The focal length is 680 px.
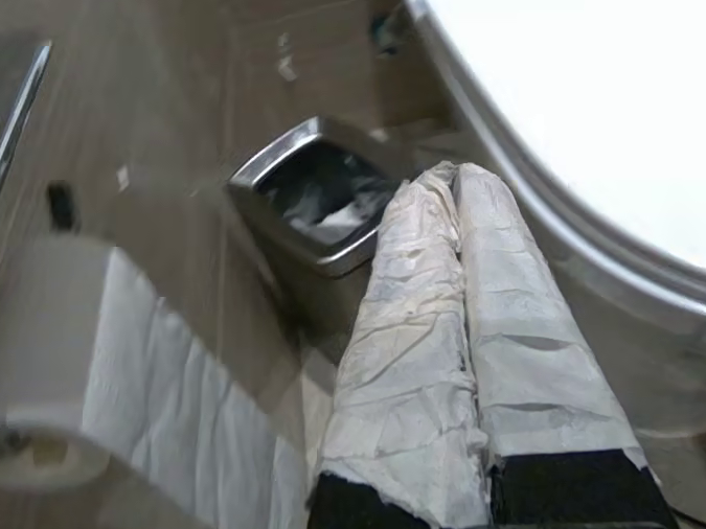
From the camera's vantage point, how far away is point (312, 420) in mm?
928

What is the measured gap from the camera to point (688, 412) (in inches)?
29.59

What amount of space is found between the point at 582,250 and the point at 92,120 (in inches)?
14.78

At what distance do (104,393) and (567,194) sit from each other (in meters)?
0.343

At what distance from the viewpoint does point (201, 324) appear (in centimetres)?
64.3

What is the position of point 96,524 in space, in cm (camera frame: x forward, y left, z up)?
(41.4, 15.0, -15.3)

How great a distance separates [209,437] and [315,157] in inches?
20.44

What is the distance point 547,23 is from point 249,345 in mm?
458

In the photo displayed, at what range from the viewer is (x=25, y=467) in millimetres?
293

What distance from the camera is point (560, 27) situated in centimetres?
61.0

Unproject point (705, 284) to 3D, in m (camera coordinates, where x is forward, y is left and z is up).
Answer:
(0.422, -0.226, -0.013)

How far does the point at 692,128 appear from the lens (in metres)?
0.501

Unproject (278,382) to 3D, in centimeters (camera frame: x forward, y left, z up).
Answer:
(85.2, 8.9, -14.5)

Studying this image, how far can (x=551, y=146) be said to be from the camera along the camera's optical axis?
516mm

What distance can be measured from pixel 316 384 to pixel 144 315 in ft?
2.097

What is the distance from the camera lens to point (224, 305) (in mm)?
710

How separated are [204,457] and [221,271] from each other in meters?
0.369

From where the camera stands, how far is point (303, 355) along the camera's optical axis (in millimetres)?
984
